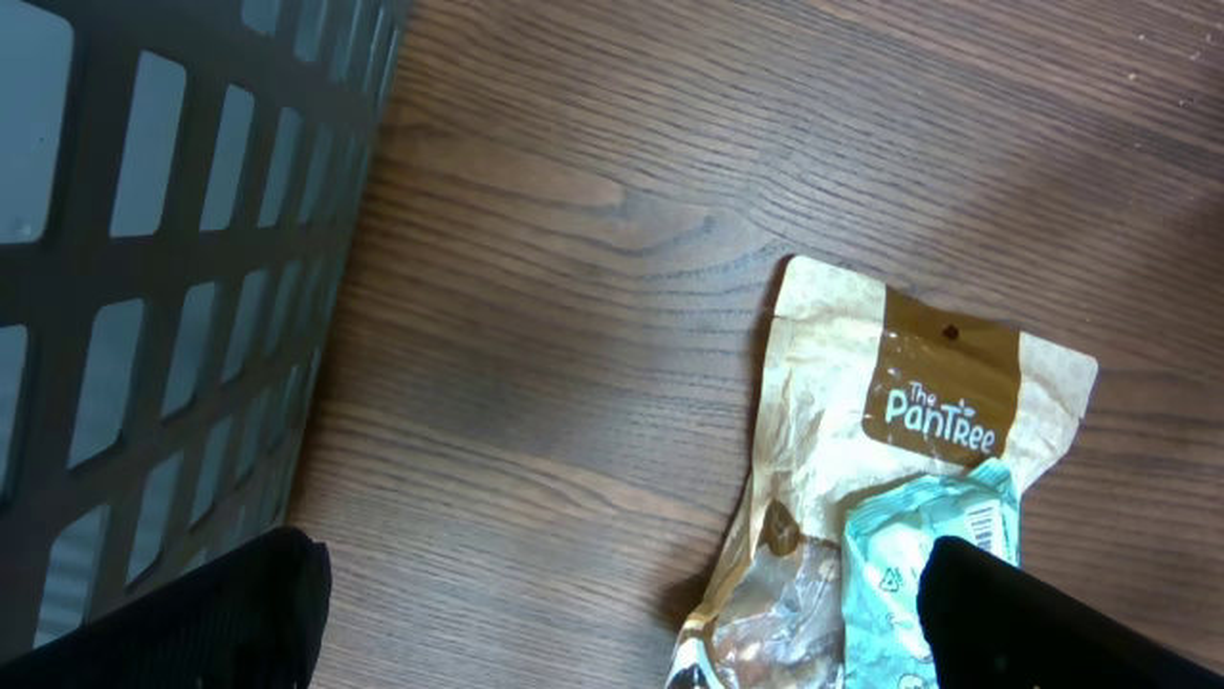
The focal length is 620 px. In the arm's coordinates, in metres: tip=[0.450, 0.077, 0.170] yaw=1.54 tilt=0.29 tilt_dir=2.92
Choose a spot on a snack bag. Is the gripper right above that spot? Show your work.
Snack bag: at (911, 391)
Going straight down, the gripper lands at: (590, 356)
Error right in the picture ≈ 0.128 m
Error up in the picture ≈ -0.010 m
Picture right, in the arm's axes = (cos(yaw), sin(yaw)) = (cos(1.54), sin(1.54)) = (0.031, 1.000)
Picture up, in the arm's axes = (-sin(yaw), cos(yaw)) = (-1.000, 0.031)
Move = error right × picture right + error up × picture up = 0.128 × (0.031, 1.000) + (-0.010) × (-1.000, 0.031) = (0.014, 0.128) m
New position = tip + move = (0.450, 0.077) + (0.014, 0.128) = (0.464, 0.205) m
Distance to move = √(0.014² + 0.128²) = 0.129 m
Lined up (within 0.02 m)? 0.129 ≥ 0.02, so no
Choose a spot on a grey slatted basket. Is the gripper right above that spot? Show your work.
Grey slatted basket: at (150, 429)
Going straight down, the gripper lands at: (590, 356)
Error right in the picture ≈ -0.090 m
Error up in the picture ≈ 0.011 m (measured in the arm's xy plane; from this camera angle, the point appears below the landing spot)
Picture right, in the arm's axes = (cos(yaw), sin(yaw)) = (cos(1.54), sin(1.54)) = (0.031, 1.000)
Picture up, in the arm's axes = (-sin(yaw), cos(yaw)) = (-1.000, 0.031)
Move = error right × picture right + error up × picture up = -0.090 × (0.031, 1.000) + 0.011 × (-1.000, 0.031) = (-0.014, -0.090) m
New position = tip + move = (0.450, 0.077) + (-0.014, -0.090) = (0.436, -0.013) m
Distance to move = √((-0.014)² + (-0.090)²) = 0.091 m
Lined up (within 0.02 m)? 0.091 ≥ 0.02, so no
